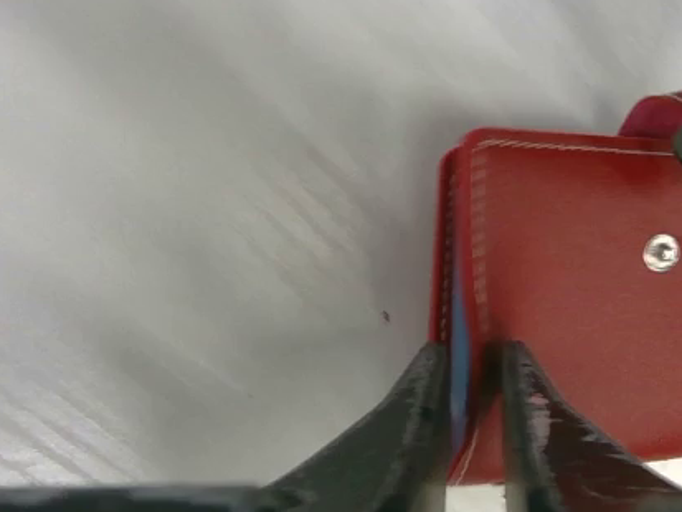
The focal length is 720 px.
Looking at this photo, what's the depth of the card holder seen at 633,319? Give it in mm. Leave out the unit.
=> 150
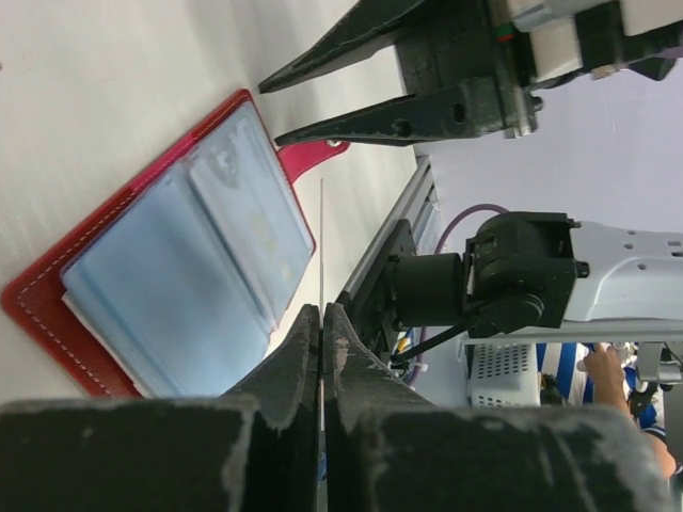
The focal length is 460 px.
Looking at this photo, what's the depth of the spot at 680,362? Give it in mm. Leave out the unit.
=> 841
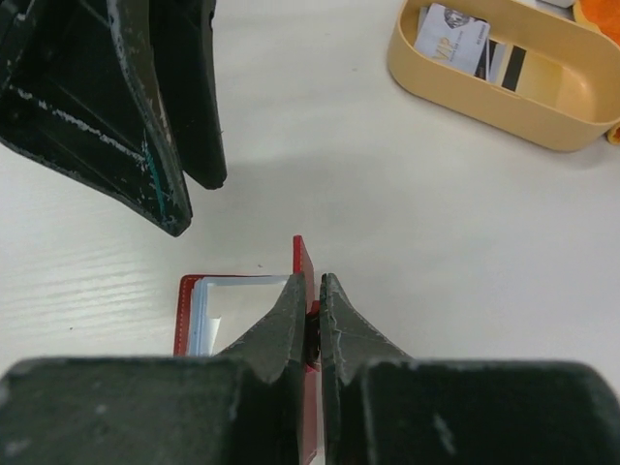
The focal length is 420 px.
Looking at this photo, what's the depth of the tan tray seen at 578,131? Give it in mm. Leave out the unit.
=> 308
